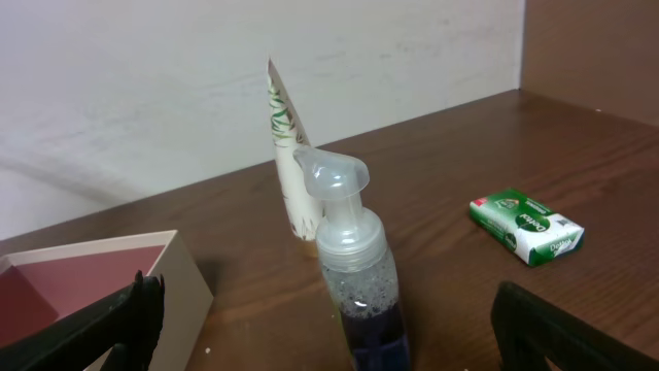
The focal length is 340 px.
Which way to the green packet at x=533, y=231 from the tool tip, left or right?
right
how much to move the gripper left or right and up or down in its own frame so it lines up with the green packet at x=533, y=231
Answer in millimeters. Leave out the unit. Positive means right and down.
[186, 92]
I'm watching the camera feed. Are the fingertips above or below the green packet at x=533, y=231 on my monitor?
below
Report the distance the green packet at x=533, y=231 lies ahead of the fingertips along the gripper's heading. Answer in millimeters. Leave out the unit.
184
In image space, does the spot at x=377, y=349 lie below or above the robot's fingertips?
below
